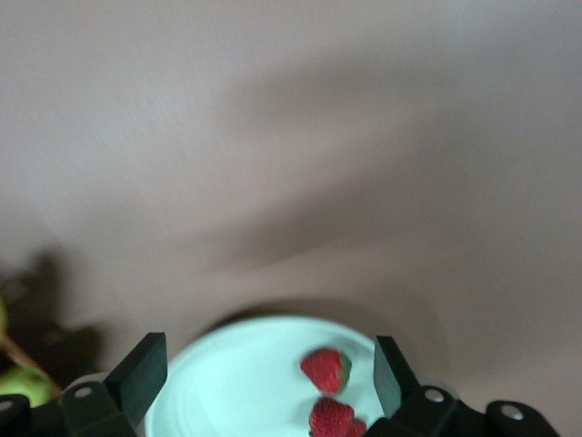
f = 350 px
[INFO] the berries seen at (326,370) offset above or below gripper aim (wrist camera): down by 5 cm
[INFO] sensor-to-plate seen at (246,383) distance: 28 cm
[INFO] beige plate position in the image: can't see any beige plate
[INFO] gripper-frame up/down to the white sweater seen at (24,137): not found
